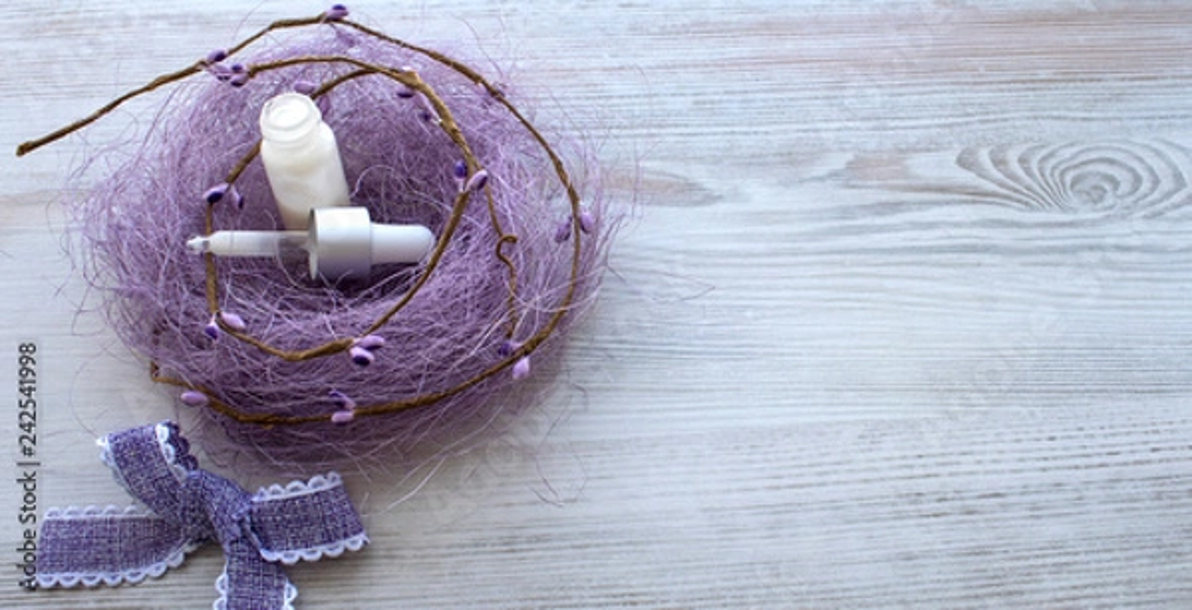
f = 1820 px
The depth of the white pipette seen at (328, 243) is 0.641 metres.
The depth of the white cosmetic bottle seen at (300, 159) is 0.640 metres.
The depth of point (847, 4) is 0.769 metres.
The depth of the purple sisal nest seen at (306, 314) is 0.653 metres.
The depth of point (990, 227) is 0.719 metres.
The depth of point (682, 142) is 0.733 metres.
